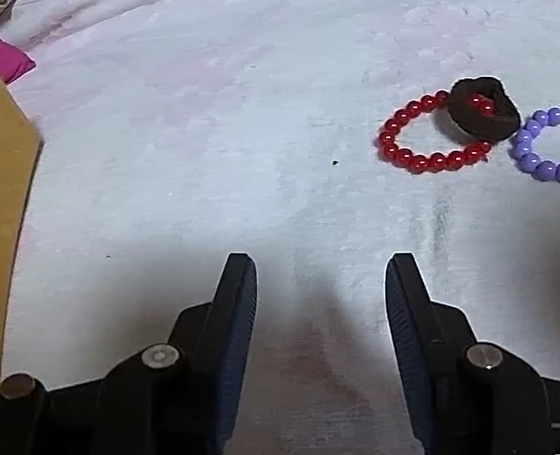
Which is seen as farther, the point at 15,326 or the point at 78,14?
the point at 78,14

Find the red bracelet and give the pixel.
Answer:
(430, 137)

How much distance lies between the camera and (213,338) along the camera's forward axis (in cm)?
9.2

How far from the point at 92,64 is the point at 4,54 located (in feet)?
0.504

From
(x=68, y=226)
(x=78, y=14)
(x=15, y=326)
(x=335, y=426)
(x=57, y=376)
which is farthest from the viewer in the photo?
(x=78, y=14)

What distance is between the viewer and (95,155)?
30.4cm

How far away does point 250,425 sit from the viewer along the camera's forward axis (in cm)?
17.1

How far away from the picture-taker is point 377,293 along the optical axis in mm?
195

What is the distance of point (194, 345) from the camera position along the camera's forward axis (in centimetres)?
9.1

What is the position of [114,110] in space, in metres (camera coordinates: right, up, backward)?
(-0.126, 0.084, -0.337)

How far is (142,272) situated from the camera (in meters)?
0.232

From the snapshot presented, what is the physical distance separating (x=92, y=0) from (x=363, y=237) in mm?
493

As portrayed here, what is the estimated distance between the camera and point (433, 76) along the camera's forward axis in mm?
277

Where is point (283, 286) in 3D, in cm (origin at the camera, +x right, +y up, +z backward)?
(0.1, -2.6, -21.0)

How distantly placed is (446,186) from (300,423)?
13.0 centimetres

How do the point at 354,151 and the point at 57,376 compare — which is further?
the point at 354,151

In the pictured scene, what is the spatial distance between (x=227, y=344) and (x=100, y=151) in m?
0.252

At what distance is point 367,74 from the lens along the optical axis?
29.3cm
